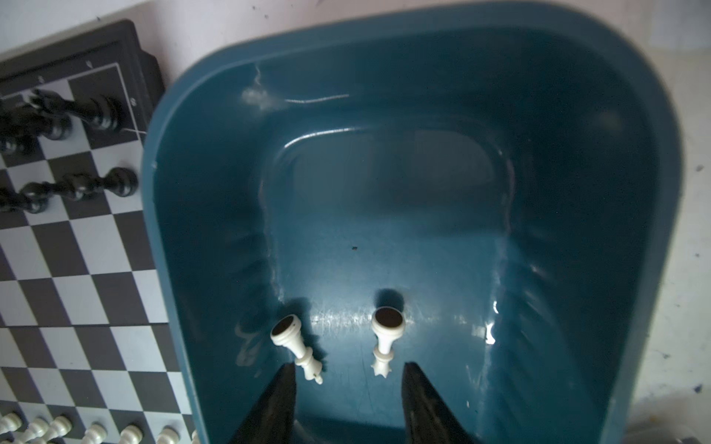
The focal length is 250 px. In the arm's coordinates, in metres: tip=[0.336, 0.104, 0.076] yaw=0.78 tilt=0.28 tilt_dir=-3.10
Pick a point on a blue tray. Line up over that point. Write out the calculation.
Blue tray: pixel (180, 250)
Where the gripper would land: (366, 291)
Offset right in the picture ≈ -0.071 m
Offset up in the picture ≈ 0.041 m
Picture right, in the arm's axes = (cos(yaw), sin(yaw)) = (cos(0.78), sin(0.78)) = (0.711, 0.703)
Picture up, in the arm's axes = (-sin(yaw), cos(yaw)) = (-0.703, 0.711)
Move = offset right × picture right + offset up × picture up = -0.071 × (0.711, 0.703) + 0.041 × (-0.703, 0.711) = (-0.079, -0.021) m
New position = tip + move = (0.336, 0.104) + (-0.079, -0.021) = (0.257, 0.083) m
Length of the move = √((-0.079)² + (-0.021)²) = 0.082 m
Lined up to begin with (within 0.02 m)? 0.082 ≥ 0.02, so no
